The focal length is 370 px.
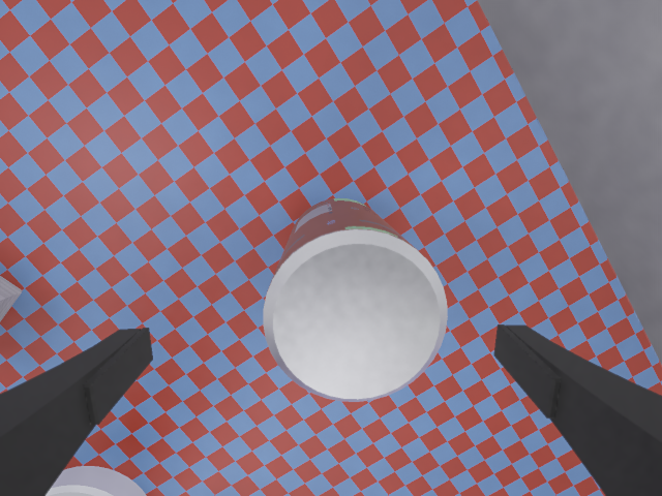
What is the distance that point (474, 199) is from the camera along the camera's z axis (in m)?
0.24

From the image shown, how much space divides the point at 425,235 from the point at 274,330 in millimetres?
150

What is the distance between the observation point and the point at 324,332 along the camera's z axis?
0.424ft

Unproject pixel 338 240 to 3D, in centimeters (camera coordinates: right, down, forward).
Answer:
(0.3, -0.3, 12.4)

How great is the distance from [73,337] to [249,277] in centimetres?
12.9

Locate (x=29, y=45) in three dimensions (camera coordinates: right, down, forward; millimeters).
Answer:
(-175, -117, 216)

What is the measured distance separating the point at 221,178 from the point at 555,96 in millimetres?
582

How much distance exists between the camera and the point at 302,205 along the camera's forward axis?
0.24 m

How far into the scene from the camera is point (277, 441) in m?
0.28

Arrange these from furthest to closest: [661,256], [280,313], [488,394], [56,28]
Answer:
[661,256] > [488,394] > [56,28] > [280,313]

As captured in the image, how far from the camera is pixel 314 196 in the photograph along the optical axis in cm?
24.0

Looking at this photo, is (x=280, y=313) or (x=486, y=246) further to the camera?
(x=486, y=246)

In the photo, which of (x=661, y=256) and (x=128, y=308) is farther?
(x=661, y=256)

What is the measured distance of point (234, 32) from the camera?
217 millimetres

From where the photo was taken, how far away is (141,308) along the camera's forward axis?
0.831 ft

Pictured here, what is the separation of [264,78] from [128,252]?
14.2 cm

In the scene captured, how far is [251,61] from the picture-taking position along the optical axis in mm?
221
